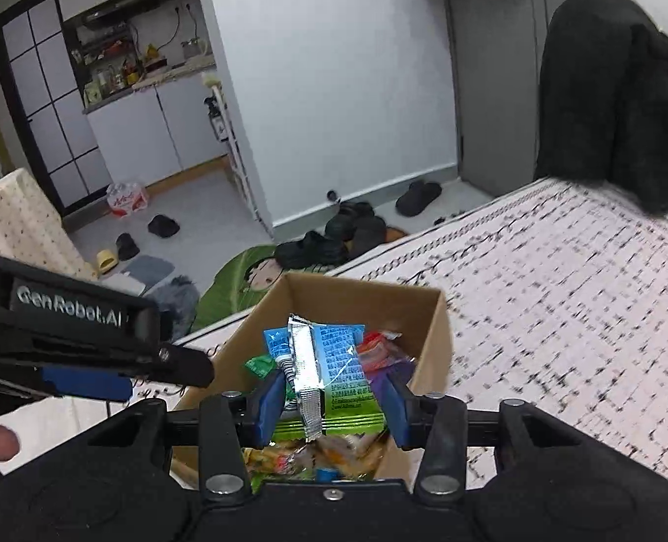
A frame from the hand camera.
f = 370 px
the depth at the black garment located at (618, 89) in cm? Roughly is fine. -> 38
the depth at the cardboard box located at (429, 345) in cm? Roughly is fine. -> 23
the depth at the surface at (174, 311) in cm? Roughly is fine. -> 119
